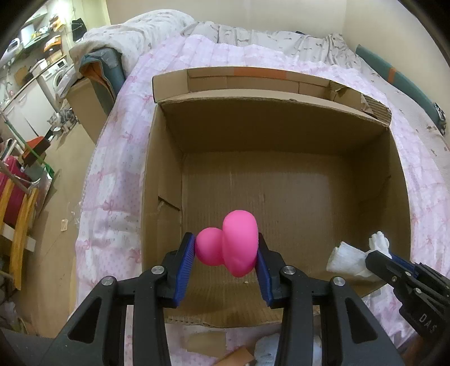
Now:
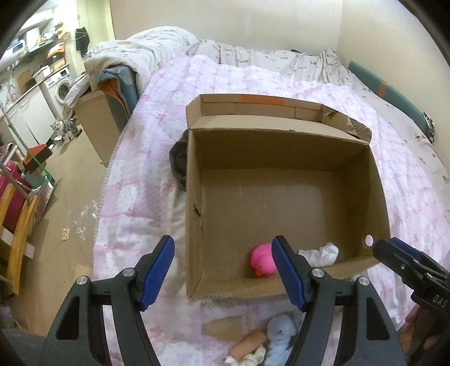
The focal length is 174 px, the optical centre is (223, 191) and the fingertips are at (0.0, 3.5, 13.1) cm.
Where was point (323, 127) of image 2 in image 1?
[333, 103]
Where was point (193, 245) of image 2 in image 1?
[155, 244]
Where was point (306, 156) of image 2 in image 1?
[312, 136]
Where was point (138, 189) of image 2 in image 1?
[115, 179]
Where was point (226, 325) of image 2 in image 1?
[208, 340]
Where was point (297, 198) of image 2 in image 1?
[301, 188]
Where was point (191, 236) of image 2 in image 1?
[150, 232]
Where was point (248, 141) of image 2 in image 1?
[236, 114]
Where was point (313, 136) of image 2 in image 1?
[321, 109]
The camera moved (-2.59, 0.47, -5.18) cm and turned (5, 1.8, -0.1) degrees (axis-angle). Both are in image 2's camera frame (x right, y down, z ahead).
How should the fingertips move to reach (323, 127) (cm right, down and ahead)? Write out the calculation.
In image 1: (333, 103)
Lens distortion: too large to triangulate
Estimated depth ≈ 25.8 cm
Right of the camera ≈ 18.1 cm
Down from the camera ≈ -11.5 cm
From the fingertips = (right, down, depth) - fingertips = (18.1, -11.5, 25.8) - (0.0, 3.5, 13.1) = (18.1, -15.0, 12.7) cm
Would closing now pinch that exact spot? no
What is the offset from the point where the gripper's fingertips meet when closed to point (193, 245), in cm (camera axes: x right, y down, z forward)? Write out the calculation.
In image 1: (155, 244)
Lens distortion: small
Corrected for the turn = (155, 244) rotated by (-5, -1.8, 0.1) degrees = (146, 262)
Parallax in x = 146 - 193 = -47 px
Pixels from centre = 146 - 223 = -77 px
Depth = (focal length × move right - pixels from centre × move ahead) / parallax = (174 × (-2.59) - (-77) × (-5.18)) / (-47) = (-450.66 - 398.86) / (-47) = -849.52 / (-47) = 18.1 cm
Right of the camera ≈ -3.2 cm
Down from the camera ≈ 5.9 cm
From the fingertips = (right, down, depth) - fingertips = (-3.2, 5.9, 18.1) - (0.0, 3.5, 13.1) = (-3.2, 2.4, 5.0) cm
Would closing now pinch that exact spot? no
